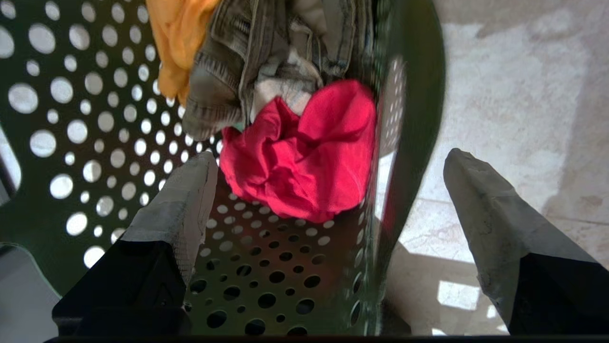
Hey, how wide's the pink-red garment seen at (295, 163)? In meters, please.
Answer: 0.177m
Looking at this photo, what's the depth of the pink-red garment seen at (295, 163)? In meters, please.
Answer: 0.353m
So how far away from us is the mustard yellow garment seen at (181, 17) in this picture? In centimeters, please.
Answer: 31.0cm
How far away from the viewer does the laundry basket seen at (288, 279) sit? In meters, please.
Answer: 0.319m
